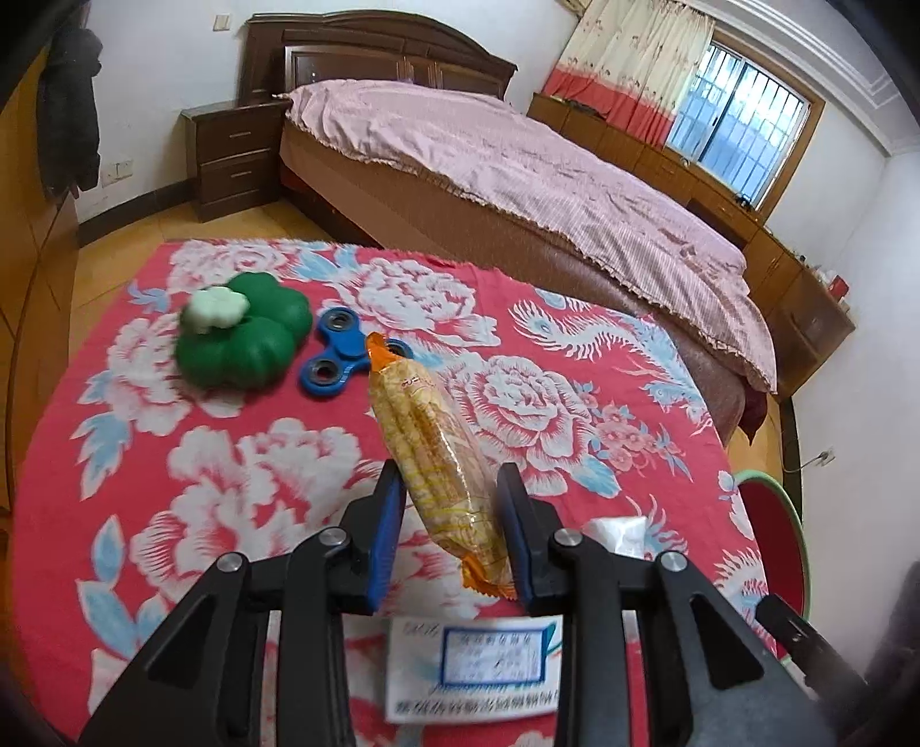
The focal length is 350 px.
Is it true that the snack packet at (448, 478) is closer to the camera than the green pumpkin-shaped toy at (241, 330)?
yes
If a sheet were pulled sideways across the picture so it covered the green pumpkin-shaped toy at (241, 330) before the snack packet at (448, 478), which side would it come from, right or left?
left
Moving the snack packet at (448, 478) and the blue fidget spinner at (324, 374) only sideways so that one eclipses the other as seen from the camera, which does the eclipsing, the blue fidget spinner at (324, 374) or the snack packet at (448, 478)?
the snack packet
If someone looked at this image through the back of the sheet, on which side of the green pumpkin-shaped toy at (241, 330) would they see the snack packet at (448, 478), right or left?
left
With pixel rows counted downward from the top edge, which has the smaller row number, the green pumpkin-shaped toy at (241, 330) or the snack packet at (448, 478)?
the green pumpkin-shaped toy
